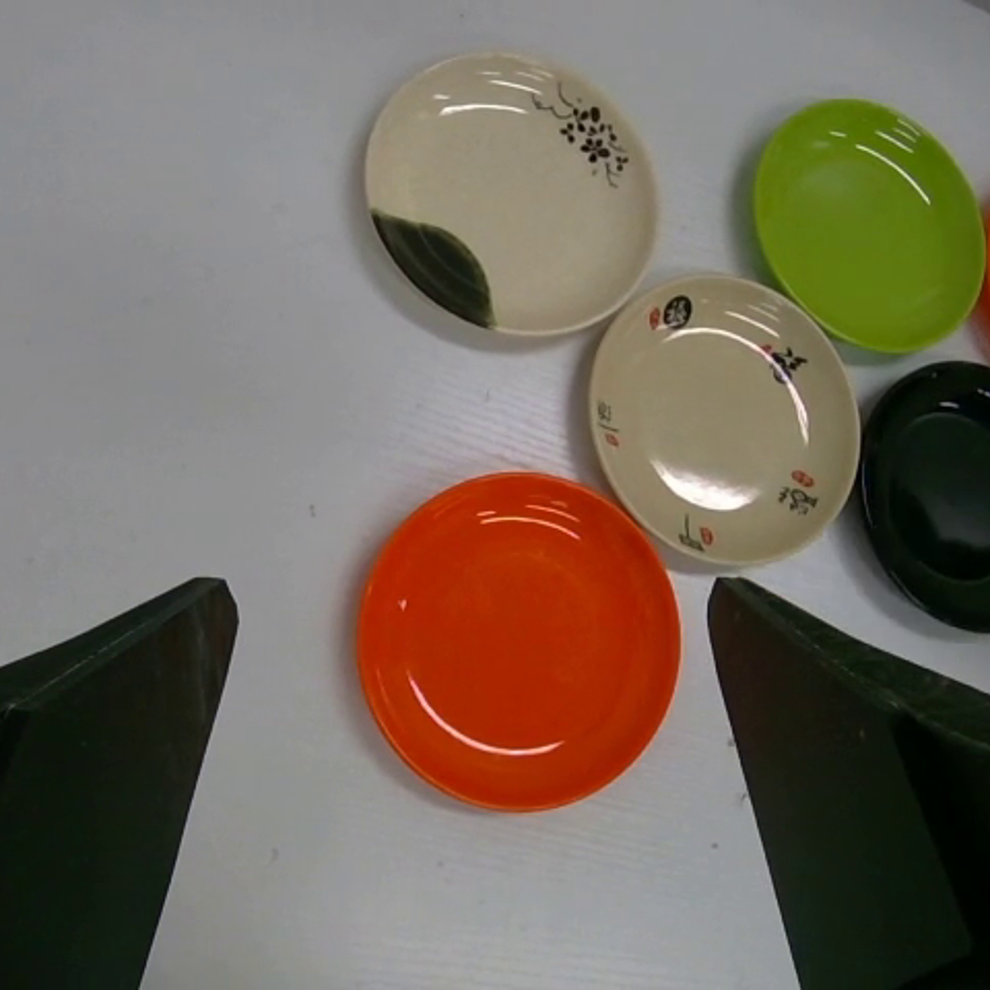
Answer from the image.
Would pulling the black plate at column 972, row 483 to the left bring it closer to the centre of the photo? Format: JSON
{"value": "yes"}
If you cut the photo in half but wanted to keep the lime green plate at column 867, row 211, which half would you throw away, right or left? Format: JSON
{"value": "left"}
